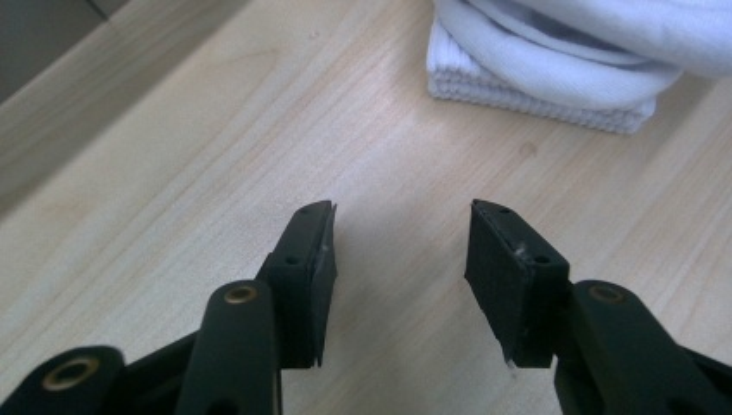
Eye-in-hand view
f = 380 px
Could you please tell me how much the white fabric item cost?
Sorry, the photo can't show that.
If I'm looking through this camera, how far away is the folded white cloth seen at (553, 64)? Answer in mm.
approximately 105 millimeters
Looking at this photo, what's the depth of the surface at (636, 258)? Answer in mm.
approximately 123 millimeters
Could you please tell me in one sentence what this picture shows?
The picture shows two black gripper fingers held open over a pale wooden surface, with a folded white fabric item near the top right.
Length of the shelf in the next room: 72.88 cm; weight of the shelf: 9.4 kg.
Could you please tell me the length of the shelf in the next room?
It is 72.88 cm.
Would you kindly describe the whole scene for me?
A black two-fingered gripper reaches in from the bottom of the view, with its fingers apart and nothing between them. Beneath it is a light wooden surface with visible grain, and a folded white fabric item with a ribbed part lies at the top right. A darker grey area can be seen in the top left corner.
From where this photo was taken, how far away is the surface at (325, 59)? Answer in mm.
approximately 131 millimeters
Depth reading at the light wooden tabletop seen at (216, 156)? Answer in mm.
approximately 123 millimeters
